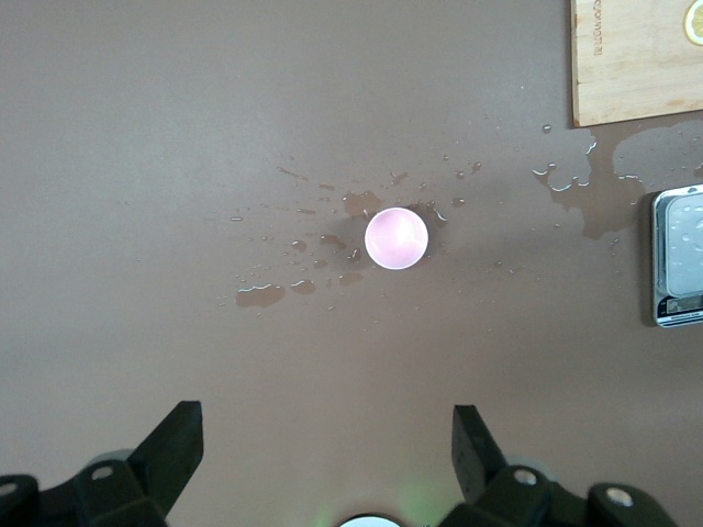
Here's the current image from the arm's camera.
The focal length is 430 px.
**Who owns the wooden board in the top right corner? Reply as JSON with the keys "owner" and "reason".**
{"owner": null, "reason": "The photo can't show who owns the board."}

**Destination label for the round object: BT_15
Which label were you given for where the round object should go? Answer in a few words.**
Label BT_15

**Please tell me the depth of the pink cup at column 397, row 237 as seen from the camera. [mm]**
about 591 mm

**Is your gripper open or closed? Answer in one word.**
Open

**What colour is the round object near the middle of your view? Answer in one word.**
Pink

